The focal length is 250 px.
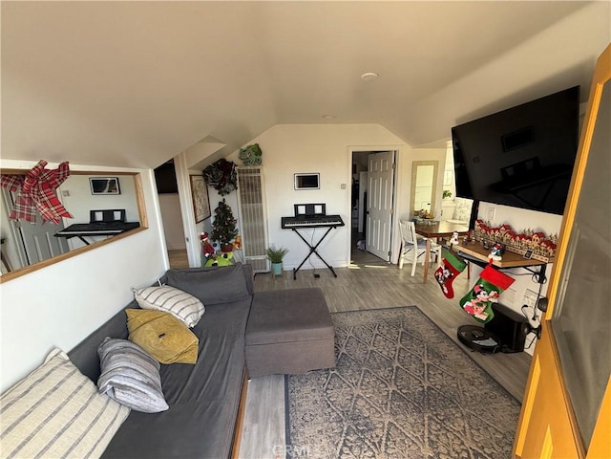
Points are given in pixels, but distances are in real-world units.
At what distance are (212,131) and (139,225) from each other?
112cm

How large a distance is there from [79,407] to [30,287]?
1.95 feet

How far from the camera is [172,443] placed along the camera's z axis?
3.60ft

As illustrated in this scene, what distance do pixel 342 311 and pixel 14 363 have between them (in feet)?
8.42

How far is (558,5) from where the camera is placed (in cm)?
117

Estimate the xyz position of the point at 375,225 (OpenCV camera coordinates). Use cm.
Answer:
(137, -8, 485)

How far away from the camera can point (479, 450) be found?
1443mm

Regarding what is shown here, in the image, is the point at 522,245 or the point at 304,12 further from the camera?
the point at 522,245

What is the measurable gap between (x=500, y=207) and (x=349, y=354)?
6.88 ft

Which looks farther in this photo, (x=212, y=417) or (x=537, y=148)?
(x=537, y=148)

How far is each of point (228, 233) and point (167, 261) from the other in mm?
1196

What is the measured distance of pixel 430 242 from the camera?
365 cm

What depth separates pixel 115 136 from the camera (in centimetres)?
151

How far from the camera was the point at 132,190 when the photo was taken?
219cm

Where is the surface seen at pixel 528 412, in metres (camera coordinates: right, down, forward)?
(1.01, 0.83, 1.13)

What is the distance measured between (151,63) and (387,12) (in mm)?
1132

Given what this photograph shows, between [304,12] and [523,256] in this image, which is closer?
[304,12]

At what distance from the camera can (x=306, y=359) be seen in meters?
1.94

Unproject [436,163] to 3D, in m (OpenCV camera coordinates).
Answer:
(2.19, -1.11, 4.15)

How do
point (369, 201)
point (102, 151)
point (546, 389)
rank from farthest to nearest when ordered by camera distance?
point (369, 201) > point (102, 151) > point (546, 389)

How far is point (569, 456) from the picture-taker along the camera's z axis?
708 millimetres

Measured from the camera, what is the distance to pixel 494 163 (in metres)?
2.16

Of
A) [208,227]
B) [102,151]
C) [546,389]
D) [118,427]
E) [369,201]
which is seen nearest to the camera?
[546,389]
